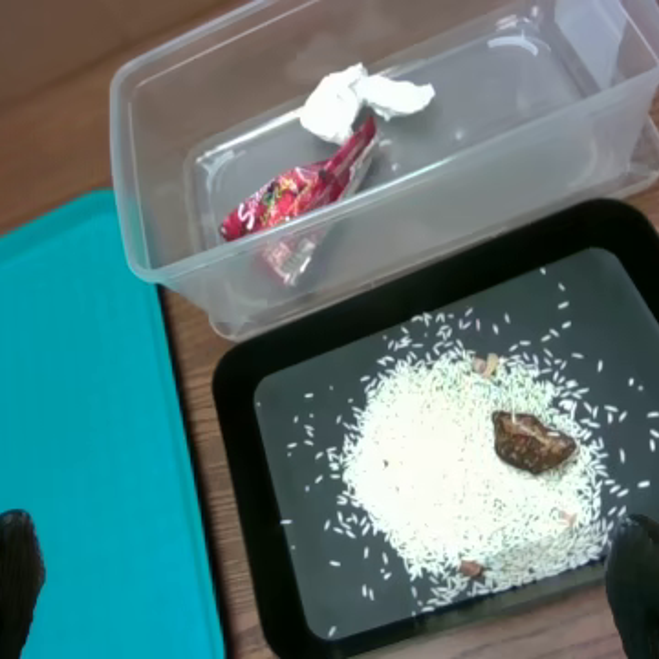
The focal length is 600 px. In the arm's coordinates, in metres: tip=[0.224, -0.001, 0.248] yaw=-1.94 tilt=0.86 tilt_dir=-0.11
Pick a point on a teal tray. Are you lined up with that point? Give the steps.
Teal tray: pixel (10, 401)
Going straight down, the gripper lands at: (457, 567)
Offset right in the image ~ -0.336 m
Offset up in the image ~ 0.120 m
Image right, in the arm's axes = (cos(yaw), sin(yaw)) = (cos(-1.94), sin(-1.94)) = (-0.361, -0.933)
Image up, in the arm's axes = (-sin(yaw), cos(yaw)) = (0.933, -0.361)
Move = offset right * image right + offset up * image up = -0.336 * (-0.361, -0.933) + 0.120 * (0.933, -0.361) = (0.233, 0.270) m
Goal = tip + move = (0.224, -0.001) + (0.233, 0.270) = (0.457, 0.269) m
Distance to move = sqrt(0.233**2 + 0.270**2) = 0.357 m
Lined up (within 0.02 m)? 0.357 >= 0.02, so no
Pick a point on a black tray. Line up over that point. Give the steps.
Black tray: pixel (588, 259)
Going straight down, the gripper lands at: (457, 567)
Offset right in the image ~ 0.094 m
Offset up in the image ~ 0.177 m
Image right, in the arm's axes = (cos(yaw), sin(yaw)) = (cos(-1.94), sin(-1.94)) = (-0.361, -0.933)
Image up, in the arm's axes = (-sin(yaw), cos(yaw)) = (0.933, -0.361)
Move = offset right * image right + offset up * image up = 0.094 * (-0.361, -0.933) + 0.177 * (0.933, -0.361) = (0.131, -0.152) m
Goal = tip + move = (0.224, -0.001) + (0.131, -0.152) = (0.355, -0.153) m
Distance to move = sqrt(0.131**2 + (-0.152)**2) = 0.201 m
Lined up already (within 0.02 m)? 0.201 >= 0.02, so no
